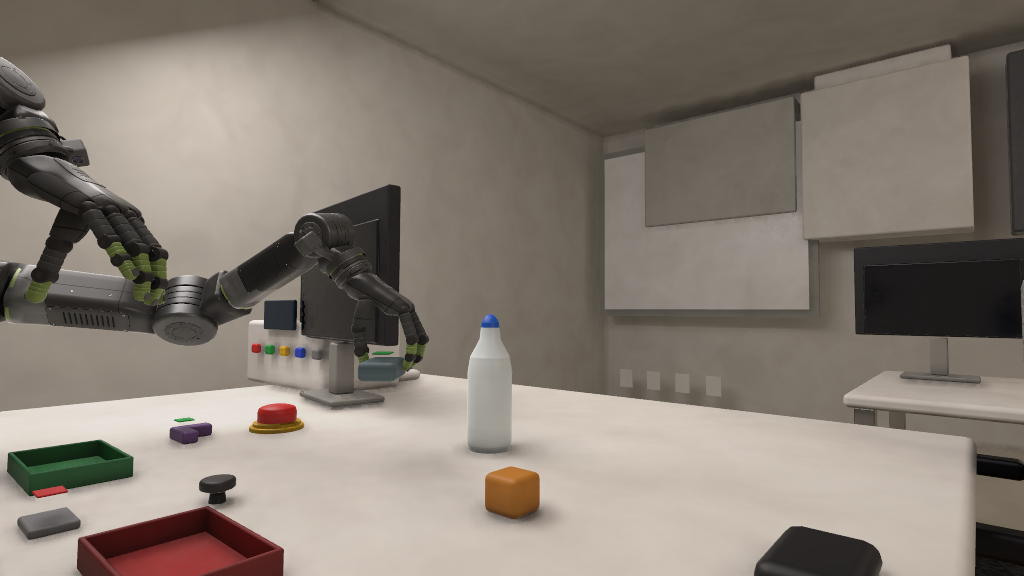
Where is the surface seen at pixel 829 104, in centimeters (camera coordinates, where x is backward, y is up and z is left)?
(-450.6, 150.2, -259.8)

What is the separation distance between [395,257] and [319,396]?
0.424 meters

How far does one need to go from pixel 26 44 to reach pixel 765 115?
5.040 m

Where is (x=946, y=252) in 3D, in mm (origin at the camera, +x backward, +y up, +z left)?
(-1922, 124, -1516)

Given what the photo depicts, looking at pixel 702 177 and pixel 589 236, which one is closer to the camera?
pixel 702 177

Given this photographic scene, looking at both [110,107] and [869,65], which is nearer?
[110,107]

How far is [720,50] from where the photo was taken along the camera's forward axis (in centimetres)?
422.9

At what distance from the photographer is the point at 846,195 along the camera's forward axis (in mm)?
4403

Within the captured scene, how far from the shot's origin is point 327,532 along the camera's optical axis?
0.576m

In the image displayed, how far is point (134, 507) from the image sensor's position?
0.645 meters

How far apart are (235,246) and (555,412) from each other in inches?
102.29

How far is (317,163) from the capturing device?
3582 mm

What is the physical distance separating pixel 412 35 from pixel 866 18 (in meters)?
3.160

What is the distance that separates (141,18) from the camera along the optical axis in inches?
111.82

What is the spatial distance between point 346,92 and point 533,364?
113.52 inches

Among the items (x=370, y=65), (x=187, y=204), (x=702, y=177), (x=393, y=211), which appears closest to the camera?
(x=393, y=211)

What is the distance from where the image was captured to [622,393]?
19.911 ft

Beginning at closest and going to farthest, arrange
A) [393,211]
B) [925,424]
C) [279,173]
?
[393,211], [279,173], [925,424]

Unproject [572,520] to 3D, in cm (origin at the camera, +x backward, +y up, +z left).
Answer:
(-61.3, -25.9, -6.7)

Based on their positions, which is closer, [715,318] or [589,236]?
[715,318]

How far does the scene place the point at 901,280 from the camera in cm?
199.7

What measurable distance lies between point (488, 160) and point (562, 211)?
1.168 m

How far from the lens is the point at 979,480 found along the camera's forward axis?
3270 mm
